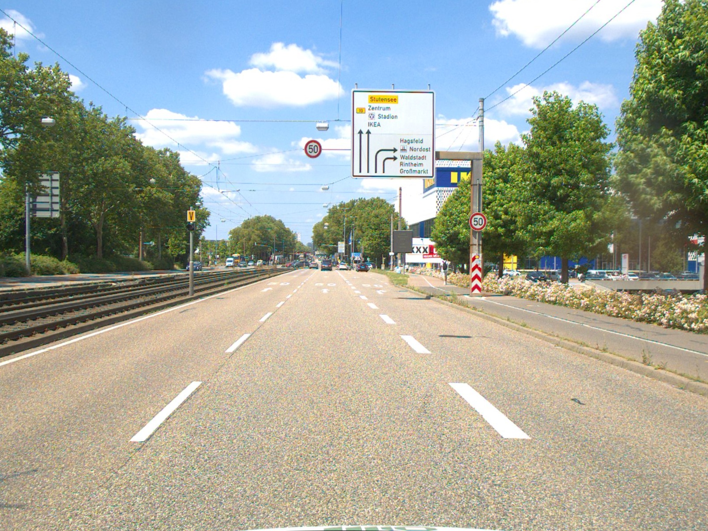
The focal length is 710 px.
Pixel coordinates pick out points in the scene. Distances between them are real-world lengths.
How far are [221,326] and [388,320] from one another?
15.3 ft

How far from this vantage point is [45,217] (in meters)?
56.5

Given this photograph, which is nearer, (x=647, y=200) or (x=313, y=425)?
(x=313, y=425)

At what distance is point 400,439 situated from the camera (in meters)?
6.49

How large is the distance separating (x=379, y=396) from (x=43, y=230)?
64117mm

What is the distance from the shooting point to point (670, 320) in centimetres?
1663

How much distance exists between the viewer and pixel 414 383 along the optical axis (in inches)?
371

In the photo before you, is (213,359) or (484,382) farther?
(213,359)

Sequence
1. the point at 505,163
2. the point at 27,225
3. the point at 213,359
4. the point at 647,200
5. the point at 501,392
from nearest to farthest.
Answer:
the point at 501,392
the point at 213,359
the point at 647,200
the point at 505,163
the point at 27,225

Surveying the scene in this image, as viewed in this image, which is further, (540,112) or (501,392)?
(540,112)

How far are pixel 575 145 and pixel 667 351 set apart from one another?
1713 cm

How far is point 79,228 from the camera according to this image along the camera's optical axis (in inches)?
2833

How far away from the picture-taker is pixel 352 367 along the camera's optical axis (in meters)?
10.7

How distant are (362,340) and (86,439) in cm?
853

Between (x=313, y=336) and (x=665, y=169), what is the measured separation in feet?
29.5

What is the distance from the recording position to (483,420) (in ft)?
23.9

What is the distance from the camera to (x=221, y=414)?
7.40 metres

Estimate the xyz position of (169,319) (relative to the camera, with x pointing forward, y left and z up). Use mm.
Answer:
(18465, 4794, -1341)

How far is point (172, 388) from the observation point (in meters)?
8.70

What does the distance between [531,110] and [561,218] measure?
4489 millimetres

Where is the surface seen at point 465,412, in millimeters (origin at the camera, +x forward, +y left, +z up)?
(7627, -1181, -1487)

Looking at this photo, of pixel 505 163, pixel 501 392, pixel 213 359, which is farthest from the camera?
pixel 505 163

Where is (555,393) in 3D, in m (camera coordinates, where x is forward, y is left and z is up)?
(8.85, -2.48, -1.50)
